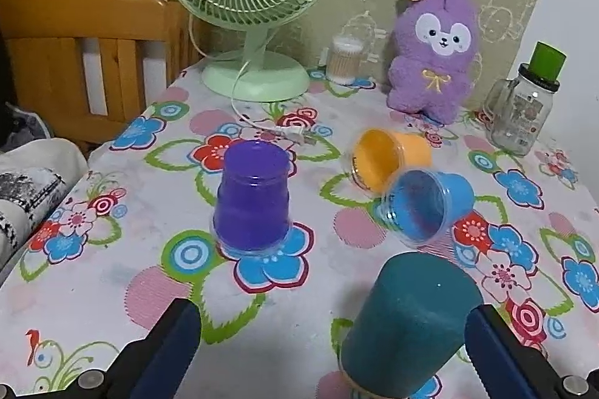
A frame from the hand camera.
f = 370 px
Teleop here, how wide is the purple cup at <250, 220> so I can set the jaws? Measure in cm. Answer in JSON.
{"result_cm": 6.0}

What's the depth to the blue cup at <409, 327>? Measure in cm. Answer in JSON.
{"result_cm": 18.5}

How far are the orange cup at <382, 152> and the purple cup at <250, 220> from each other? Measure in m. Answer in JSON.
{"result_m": 0.184}

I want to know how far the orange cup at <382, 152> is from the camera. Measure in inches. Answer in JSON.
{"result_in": 16.4}

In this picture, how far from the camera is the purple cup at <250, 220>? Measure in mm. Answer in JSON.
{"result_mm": 301}

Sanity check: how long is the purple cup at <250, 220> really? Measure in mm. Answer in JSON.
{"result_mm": 97}

